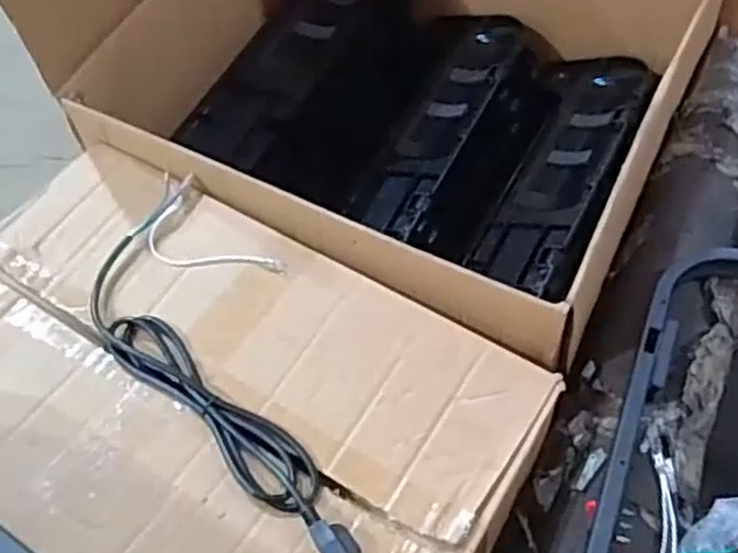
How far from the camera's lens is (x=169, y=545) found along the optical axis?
0.588 m

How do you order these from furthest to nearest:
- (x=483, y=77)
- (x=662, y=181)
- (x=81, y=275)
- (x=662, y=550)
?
1. (x=483, y=77)
2. (x=662, y=181)
3. (x=81, y=275)
4. (x=662, y=550)

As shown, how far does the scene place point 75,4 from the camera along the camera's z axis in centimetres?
79.9

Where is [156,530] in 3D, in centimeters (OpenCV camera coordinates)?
(-16.1, 19.3, 59.7)

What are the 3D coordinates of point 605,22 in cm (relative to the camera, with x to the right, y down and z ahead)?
(31.3, -33.6, 102.4)

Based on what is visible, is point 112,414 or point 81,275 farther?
point 81,275

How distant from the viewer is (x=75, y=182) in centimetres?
78.3

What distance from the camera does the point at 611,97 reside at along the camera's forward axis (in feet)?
3.198

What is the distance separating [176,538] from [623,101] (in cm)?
71.3

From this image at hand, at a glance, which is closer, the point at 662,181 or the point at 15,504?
the point at 15,504

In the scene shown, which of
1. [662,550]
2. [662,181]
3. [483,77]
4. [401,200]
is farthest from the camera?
[483,77]

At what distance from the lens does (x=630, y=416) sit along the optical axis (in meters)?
0.631

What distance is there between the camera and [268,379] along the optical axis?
66.6cm

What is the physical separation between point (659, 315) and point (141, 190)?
0.500 m

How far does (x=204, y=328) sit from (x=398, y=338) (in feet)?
0.568

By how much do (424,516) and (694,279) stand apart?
1.145 feet

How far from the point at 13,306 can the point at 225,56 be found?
1.483 ft

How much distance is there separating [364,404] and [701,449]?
299 mm

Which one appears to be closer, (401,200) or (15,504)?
(15,504)

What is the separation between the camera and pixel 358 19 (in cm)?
101.3

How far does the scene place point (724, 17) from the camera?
0.922 m

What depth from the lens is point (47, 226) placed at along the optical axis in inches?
29.76

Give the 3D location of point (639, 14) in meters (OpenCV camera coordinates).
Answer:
(0.346, -0.335, 0.990)
